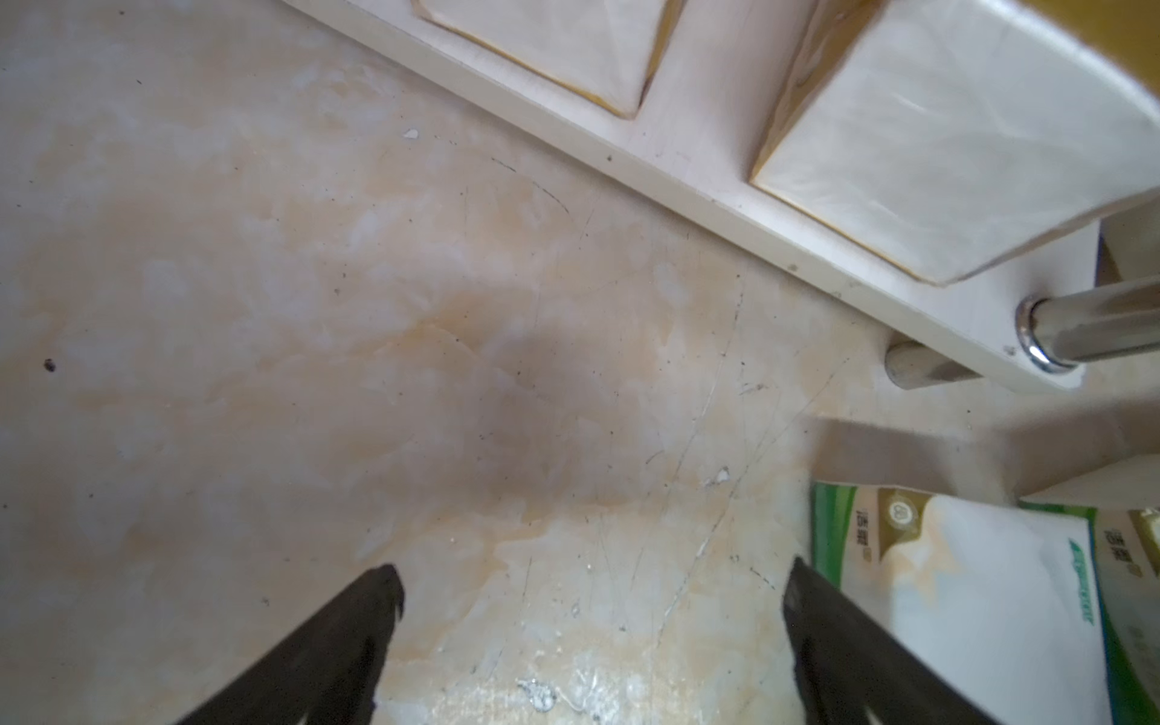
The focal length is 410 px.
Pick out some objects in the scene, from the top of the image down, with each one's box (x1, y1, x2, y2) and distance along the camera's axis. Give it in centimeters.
white shelf rack: [286, 0, 1097, 392], 15.2 cm
white paper package: [752, 0, 1160, 285], 10.9 cm
white paper package: [413, 0, 683, 118], 12.8 cm
green and white box: [813, 483, 1112, 725], 14.8 cm

